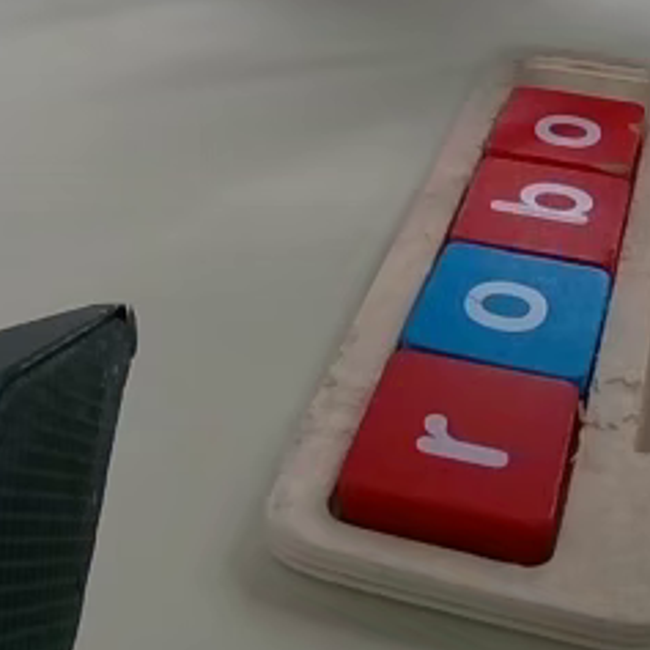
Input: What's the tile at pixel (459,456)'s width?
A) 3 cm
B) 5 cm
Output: A
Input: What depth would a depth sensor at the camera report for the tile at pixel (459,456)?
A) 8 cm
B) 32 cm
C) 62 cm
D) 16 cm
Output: D
